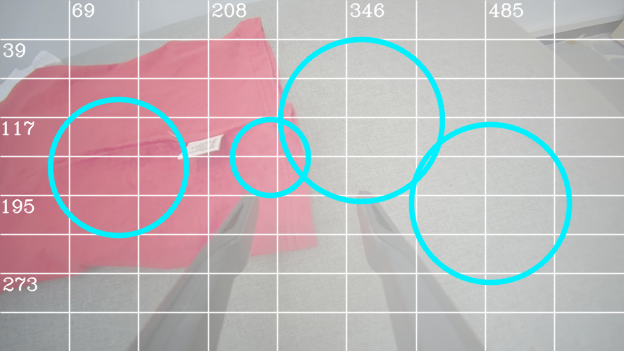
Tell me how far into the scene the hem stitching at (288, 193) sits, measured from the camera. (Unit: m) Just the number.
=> 0.166
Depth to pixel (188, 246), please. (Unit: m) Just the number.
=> 0.155
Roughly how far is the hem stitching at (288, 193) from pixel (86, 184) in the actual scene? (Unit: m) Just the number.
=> 0.158
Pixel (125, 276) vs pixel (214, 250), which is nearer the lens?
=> pixel (214, 250)
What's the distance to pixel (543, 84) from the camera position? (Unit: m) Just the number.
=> 0.208
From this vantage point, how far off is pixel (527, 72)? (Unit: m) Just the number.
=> 0.216
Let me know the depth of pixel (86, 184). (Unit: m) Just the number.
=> 0.186
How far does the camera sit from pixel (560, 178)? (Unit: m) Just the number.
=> 0.162
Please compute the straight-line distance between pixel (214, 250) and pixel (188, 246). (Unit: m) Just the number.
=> 0.095
